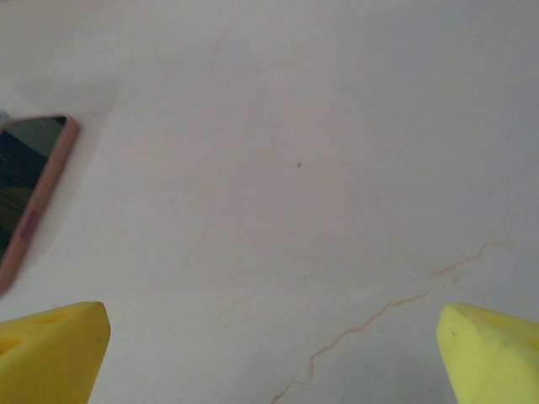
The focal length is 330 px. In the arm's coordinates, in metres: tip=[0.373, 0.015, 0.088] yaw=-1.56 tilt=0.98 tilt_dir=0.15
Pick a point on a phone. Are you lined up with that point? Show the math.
Phone: pixel (36, 143)
Spot straight below the gripper: (304, 345)
Error right in the image ≈ -0.205 m
Error up in the image ≈ 0.149 m
Image right, in the arm's axes = (cos(yaw), sin(yaw)) = (cos(-1.56), sin(-1.56)) = (0.011, -1.000)
Image up, in the arm's axes = (-sin(yaw), cos(yaw)) = (1.000, 0.011)
Move = error right · image right + error up · image up = -0.205 · (0.011, -1.000) + 0.149 · (1.000, 0.011) = (0.147, 0.207) m
Goal = tip + move = (0.373, 0.015) + (0.147, 0.207) = (0.520, 0.222) m
Distance to move = √(0.147² + 0.207²) = 0.254 m
Lined up (within 0.02 m)? 0.254 ≥ 0.02, so no
